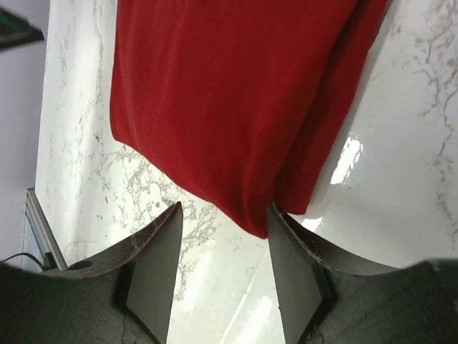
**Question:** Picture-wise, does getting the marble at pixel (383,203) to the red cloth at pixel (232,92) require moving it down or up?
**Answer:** up

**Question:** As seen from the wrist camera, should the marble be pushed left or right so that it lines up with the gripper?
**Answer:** left

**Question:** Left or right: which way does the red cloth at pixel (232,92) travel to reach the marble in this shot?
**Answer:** right

